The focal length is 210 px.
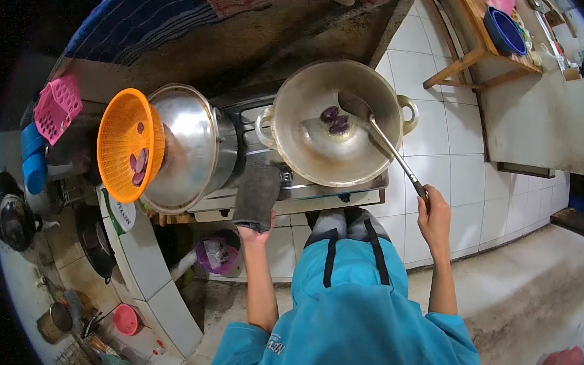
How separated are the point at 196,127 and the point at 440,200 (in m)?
0.531

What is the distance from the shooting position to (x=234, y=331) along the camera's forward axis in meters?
0.330

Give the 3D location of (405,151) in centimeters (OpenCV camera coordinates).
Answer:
(74.5, -21.1, 122.0)

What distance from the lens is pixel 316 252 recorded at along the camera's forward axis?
22.48 inches

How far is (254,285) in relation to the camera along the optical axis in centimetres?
44.2

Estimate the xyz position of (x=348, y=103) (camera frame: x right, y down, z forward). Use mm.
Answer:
(144, -207, 503)

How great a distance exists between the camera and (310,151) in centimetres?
54.7

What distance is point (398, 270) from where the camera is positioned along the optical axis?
44.0 centimetres

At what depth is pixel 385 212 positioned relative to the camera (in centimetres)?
129.4

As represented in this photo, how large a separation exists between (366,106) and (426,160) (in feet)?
3.434

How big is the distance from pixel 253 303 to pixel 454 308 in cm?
45.3

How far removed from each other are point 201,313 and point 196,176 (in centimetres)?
104.7

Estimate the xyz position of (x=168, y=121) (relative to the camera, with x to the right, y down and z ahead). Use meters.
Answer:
(-0.273, -0.135, 0.387)

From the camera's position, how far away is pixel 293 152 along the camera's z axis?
534 millimetres

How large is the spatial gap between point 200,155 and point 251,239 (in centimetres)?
23.0

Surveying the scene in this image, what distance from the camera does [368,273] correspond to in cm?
42.6

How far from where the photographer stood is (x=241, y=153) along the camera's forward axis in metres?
0.619
